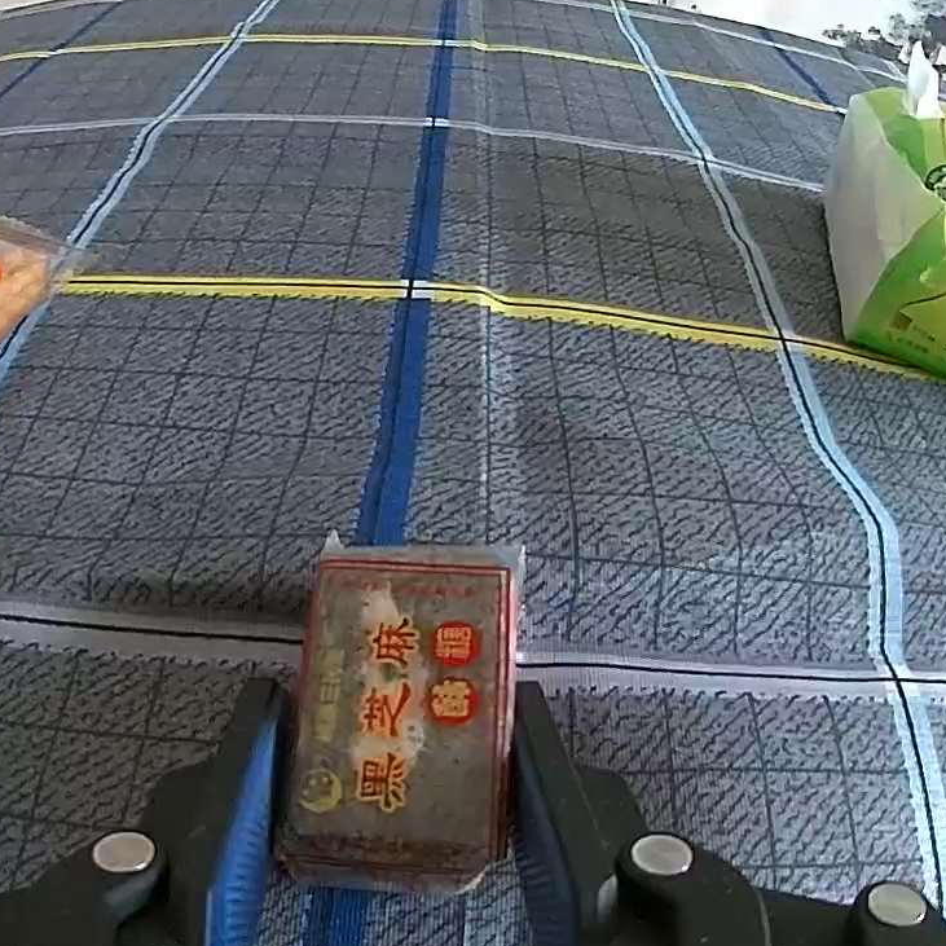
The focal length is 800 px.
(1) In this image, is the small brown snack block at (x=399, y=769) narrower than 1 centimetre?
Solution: nope
